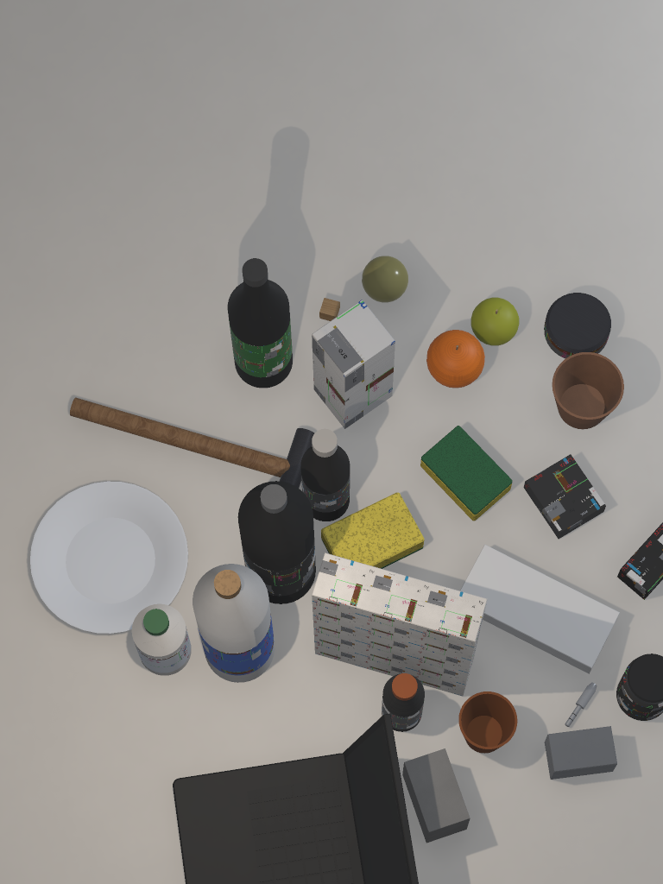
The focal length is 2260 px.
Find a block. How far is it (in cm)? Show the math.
Position in the image: (435, 795)
Endpoints: (422, 756), (449, 834)
Size in the image = sqrt((449 - 422)^2 + (834 - 756)^2) = 83 px
Physical size: about 10.0 cm
Depth = focal length * physical size / size in the image = 2260 * 10.0 / 83 = 272.3 cm
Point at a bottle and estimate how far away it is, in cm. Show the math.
Position in the image: (260, 328)
Endpoints: (229, 325), (289, 321)
Size in the image = sqrt((289 - 229)^2 + (325 - 321)^2) = 60 px
Physical size: about 7.3 cm
Depth = focal length * physical size / size in the image = 2260 * 7.3 / 60 = 275.0 cm
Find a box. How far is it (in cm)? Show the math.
Position in the image: (540, 609)
Endpoints: (469, 574), (603, 643)
Size in the image = sqrt((603 - 469)^2 + (643 - 574)^2) = 151 px
Physical size: about 18.6 cm
Depth = focal length * physical size / size in the image = 2260 * 18.6 / 151 = 278.4 cm
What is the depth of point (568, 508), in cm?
285.2
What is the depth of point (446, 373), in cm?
288.2
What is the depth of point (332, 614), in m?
2.607
